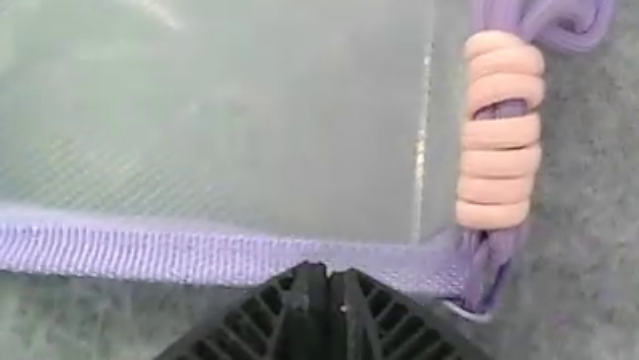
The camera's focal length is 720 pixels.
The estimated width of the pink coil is 1.8 centimeters.
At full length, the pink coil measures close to 4.8 centimeters.
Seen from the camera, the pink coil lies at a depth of 16.5 centimeters.
